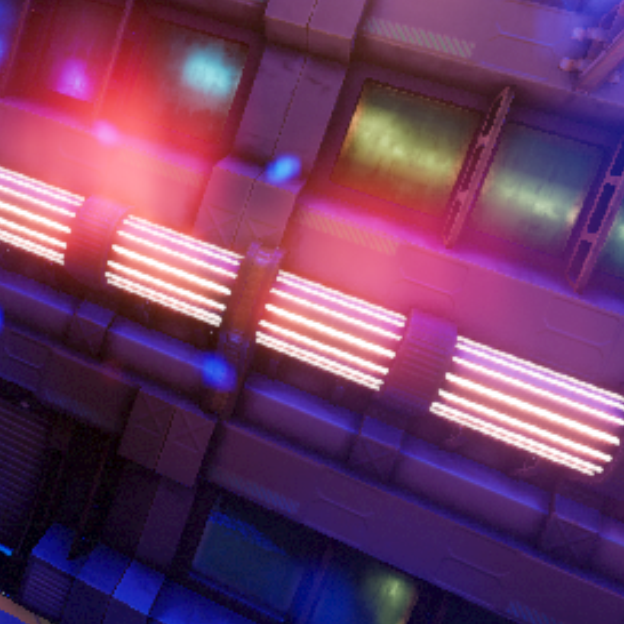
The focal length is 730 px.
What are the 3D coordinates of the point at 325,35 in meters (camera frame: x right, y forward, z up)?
(0.10, 6.86, 2.62)

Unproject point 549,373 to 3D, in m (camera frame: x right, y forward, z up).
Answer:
(1.94, 6.96, -0.48)

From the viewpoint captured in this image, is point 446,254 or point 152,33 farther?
point 152,33

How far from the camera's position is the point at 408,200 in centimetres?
785

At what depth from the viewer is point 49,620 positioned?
324 inches

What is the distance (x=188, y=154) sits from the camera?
299 inches

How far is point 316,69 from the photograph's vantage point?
24.3ft

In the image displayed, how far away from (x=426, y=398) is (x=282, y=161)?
107 inches

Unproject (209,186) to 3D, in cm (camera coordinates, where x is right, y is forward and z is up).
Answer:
(-104, 714, 126)

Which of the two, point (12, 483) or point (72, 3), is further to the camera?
point (12, 483)

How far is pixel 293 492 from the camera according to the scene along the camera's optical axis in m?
7.71

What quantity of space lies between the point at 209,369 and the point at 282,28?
359 cm

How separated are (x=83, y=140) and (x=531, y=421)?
196 inches

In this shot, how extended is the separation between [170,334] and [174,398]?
74cm

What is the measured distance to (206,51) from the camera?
25.4 ft

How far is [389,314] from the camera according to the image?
6991mm

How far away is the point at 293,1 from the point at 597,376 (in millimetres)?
4362

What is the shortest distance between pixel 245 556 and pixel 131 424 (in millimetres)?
2168

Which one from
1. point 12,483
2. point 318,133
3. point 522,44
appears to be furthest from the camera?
point 12,483

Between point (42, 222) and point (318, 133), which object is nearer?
point (42, 222)

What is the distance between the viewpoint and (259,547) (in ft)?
28.2

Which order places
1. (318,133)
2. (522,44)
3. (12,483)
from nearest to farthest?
(522,44) < (318,133) < (12,483)

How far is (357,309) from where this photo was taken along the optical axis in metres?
6.88
